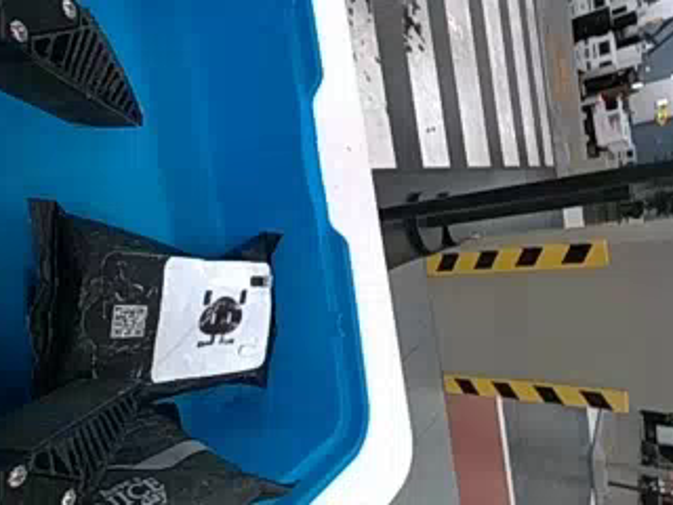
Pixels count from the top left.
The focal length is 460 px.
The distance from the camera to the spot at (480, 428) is 2.73 meters.
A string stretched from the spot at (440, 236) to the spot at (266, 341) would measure 2.26 meters.
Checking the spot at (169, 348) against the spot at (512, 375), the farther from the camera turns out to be the spot at (512, 375).
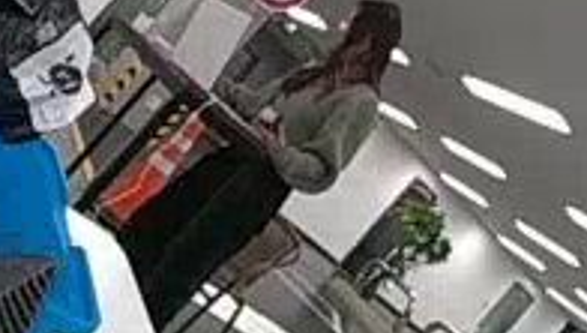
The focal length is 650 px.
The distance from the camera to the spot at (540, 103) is 4.95 meters.
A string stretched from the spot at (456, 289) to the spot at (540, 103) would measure 3.45 meters.
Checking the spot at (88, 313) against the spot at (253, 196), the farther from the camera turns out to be the spot at (253, 196).
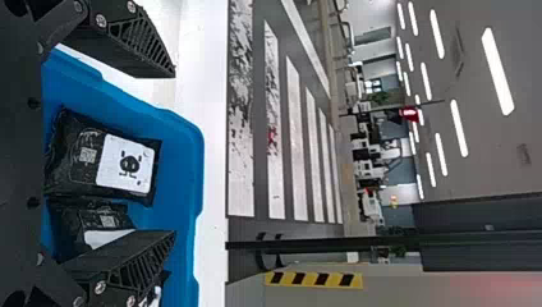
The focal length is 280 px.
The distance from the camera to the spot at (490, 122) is 3.93 meters.
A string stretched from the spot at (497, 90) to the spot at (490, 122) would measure 0.52 meters.
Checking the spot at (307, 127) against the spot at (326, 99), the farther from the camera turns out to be the spot at (326, 99).
